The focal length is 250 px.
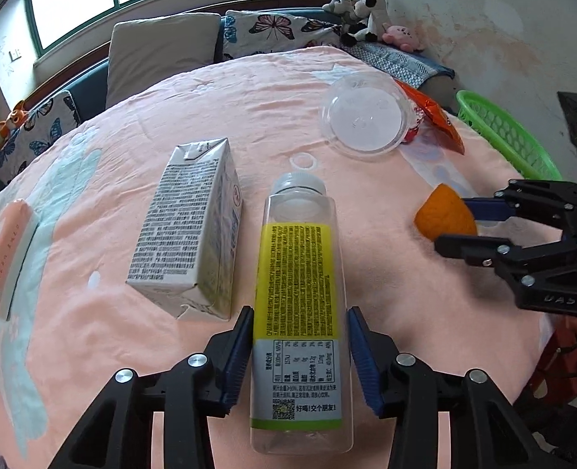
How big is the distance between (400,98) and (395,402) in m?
0.276

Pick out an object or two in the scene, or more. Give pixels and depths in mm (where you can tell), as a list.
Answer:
- clear plastic bottle (299, 298)
- grey milk carton (192, 227): 120 mm

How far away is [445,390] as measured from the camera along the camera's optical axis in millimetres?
60

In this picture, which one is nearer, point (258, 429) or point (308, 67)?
point (258, 429)

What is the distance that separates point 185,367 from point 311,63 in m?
0.525

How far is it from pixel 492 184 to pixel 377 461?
29.9cm

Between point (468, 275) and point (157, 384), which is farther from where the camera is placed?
point (468, 275)

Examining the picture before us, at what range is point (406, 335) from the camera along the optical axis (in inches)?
5.61

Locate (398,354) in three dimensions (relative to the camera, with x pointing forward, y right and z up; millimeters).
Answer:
(80, 40, -43)

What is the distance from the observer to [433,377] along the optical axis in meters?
0.061

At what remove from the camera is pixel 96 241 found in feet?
0.661

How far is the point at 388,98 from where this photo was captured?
0.223 meters

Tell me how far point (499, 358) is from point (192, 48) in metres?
1.260

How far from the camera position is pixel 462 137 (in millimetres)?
271

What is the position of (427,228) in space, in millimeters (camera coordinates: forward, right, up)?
(156, 95, 5)

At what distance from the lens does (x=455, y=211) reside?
0.145 m

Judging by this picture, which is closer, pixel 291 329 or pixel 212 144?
pixel 291 329

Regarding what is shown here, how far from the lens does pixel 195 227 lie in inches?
4.76
